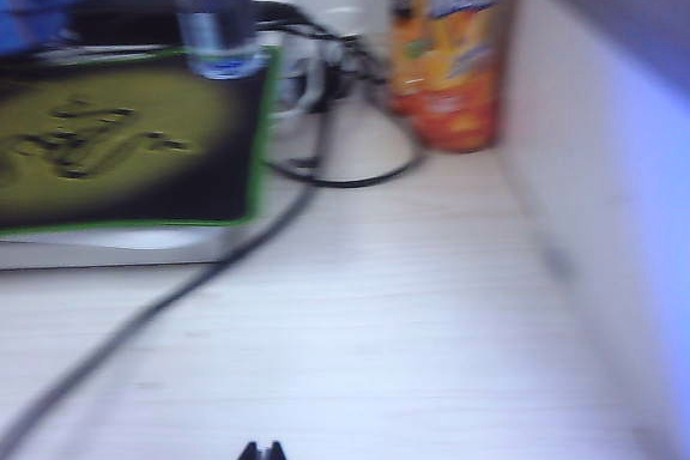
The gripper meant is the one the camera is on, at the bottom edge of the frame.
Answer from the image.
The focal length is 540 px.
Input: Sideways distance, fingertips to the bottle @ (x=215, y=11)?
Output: Left 6.8 centimetres
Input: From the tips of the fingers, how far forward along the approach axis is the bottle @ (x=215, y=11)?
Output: 35.0 centimetres
